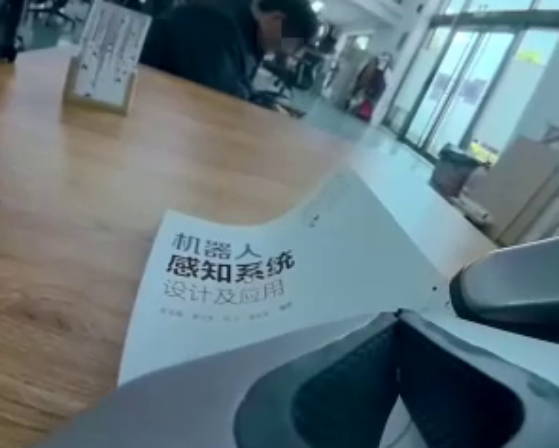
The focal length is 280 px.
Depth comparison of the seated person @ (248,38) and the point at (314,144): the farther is the seated person @ (248,38).
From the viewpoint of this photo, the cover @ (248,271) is 236 millimeters away.
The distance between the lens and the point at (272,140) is 565 millimeters.
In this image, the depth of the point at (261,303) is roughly 212 millimeters.
